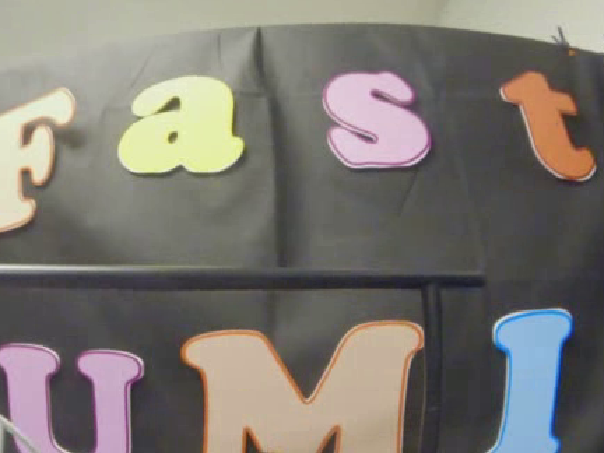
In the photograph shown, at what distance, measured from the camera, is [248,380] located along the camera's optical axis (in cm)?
59.2

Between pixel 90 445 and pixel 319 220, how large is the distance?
0.565m

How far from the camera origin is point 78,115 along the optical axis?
0.856 m

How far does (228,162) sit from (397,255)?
0.341 m

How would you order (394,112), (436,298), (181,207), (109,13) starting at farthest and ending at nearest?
1. (109,13)
2. (394,112)
3. (181,207)
4. (436,298)

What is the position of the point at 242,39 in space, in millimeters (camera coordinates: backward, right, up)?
(-963, -101, 495)

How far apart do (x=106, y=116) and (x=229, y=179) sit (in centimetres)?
33.4

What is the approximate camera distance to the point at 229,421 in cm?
57.6

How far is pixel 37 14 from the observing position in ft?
3.496

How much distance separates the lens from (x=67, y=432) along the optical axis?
58.0cm

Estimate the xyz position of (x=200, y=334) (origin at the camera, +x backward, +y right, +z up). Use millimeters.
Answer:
(-610, -142, -177)

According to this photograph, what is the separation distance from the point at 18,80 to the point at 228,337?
944mm

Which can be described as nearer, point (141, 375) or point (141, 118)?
point (141, 375)

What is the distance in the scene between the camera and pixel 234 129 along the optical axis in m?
0.819

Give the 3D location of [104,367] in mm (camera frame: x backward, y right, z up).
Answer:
(-616, -303, -253)

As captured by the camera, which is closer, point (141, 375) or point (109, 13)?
point (141, 375)

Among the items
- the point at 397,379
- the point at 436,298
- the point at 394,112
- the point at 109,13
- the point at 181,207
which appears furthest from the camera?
the point at 109,13

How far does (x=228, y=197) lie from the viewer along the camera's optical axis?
74.7 centimetres

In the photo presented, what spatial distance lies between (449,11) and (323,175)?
842 millimetres

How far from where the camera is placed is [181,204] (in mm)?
745

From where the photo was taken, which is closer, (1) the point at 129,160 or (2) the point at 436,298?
(2) the point at 436,298

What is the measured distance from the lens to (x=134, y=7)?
1093 millimetres

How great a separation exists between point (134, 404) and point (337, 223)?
1.515ft
